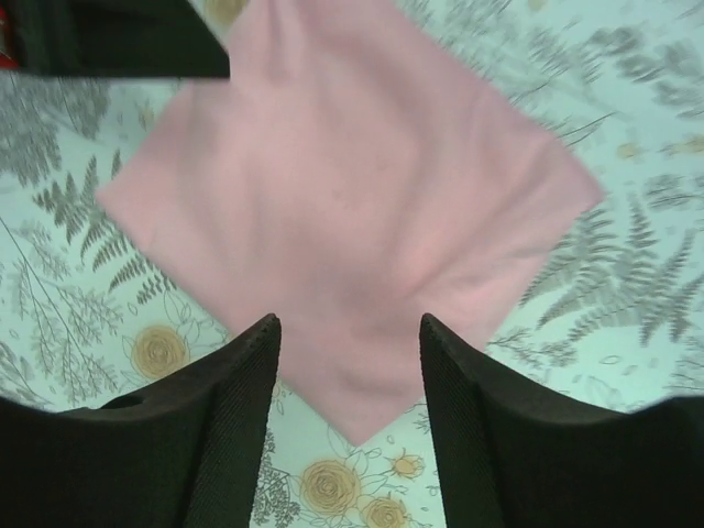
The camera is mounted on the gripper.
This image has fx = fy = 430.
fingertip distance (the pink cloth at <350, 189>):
131 mm
